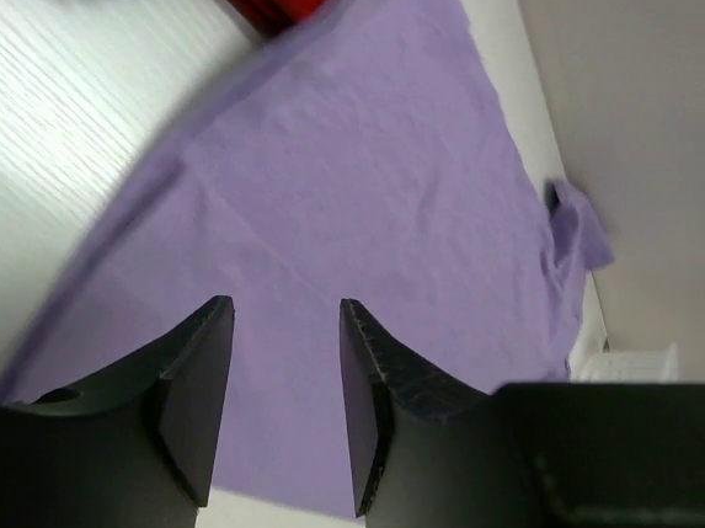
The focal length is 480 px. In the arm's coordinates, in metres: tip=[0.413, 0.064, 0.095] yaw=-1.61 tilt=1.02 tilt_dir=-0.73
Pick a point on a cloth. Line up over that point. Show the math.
Cloth: at (353, 169)
Where the gripper would land: (144, 269)
Offset right in the image ≈ 0.138 m
Offset up in the image ≈ 0.043 m
Image right, in the arm's axes = (cos(yaw), sin(yaw)) = (cos(-1.61), sin(-1.61)) = (-0.039, -0.999)
Image up, in the arm's axes = (-sin(yaw), cos(yaw)) = (0.999, -0.039)
Move = offset right * image right + offset up * image up = 0.138 * (-0.039, -0.999) + 0.043 * (0.999, -0.039) = (0.038, -0.140) m
Target = tip + move = (0.413, 0.064) + (0.038, -0.140) = (0.451, -0.076) m
Distance to move = sqrt(0.038^2 + (-0.140)^2) = 0.145 m
Lined up already (within 0.02 m)? 0.145 >= 0.02, so no
